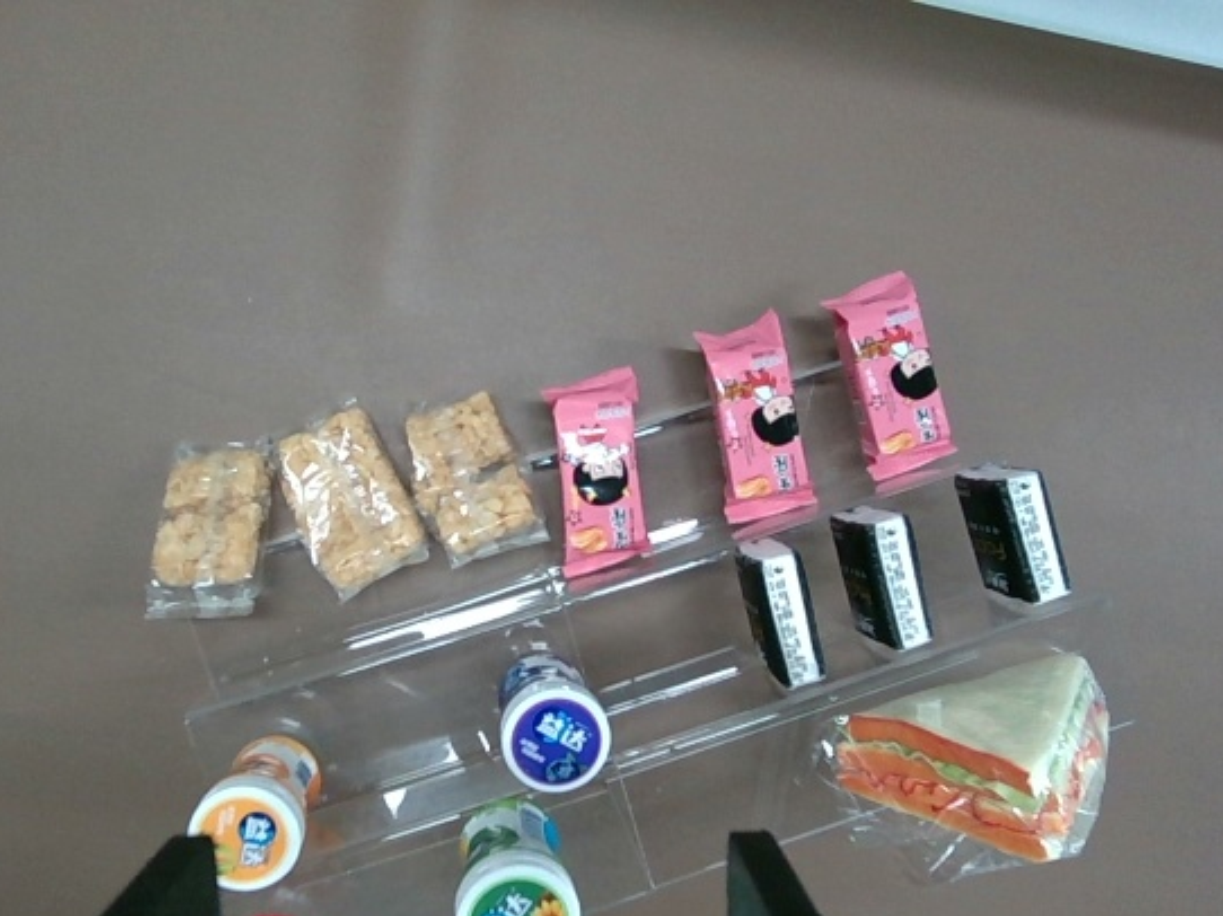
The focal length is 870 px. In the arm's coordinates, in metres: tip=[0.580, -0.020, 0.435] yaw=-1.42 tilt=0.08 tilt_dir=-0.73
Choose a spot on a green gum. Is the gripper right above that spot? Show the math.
Green gum: at (517, 899)
Going straight down, the gripper lands at: (483, 573)
Offset right in the image: about 0.012 m
Offset up in the image: about -0.118 m
Image right, in the arm's axes = (cos(yaw), sin(yaw)) = (cos(-1.42), sin(-1.42)) = (0.150, -0.989)
Image up, in the arm's axes = (-sin(yaw), cos(yaw)) = (0.989, 0.150)
Move = offset right * image right + offset up * image up = 0.012 * (0.150, -0.989) + (-0.118) * (0.989, 0.150) = (-0.115, -0.030) m
New position = tip + move = (0.580, -0.020) + (-0.115, -0.030) = (0.465, -0.050) m
Length of the move = sqrt((-0.115)^2 + (-0.030)^2) = 0.119 m
Lined up (within 0.02 m)? 0.119 >= 0.02, so no
